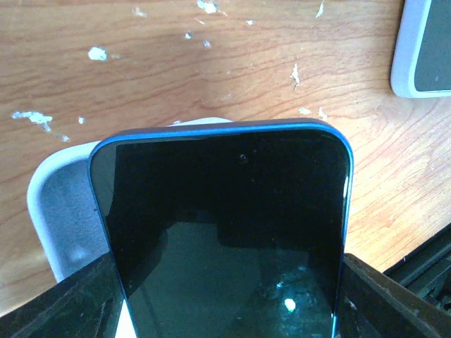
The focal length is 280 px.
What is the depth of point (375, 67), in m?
0.15
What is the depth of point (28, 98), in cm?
7.7
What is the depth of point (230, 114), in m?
0.11
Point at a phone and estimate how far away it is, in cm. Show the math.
Position in the image: (224, 215)
Endpoints: (105, 231), (346, 227)
Size in the image = sqrt((346 - 105)^2 + (231 - 227)^2) = 241 px
Real size ≈ 7.0 cm
Depth = focal length * real size / size in the image = 280 * 7.0 / 241 = 8.1 cm
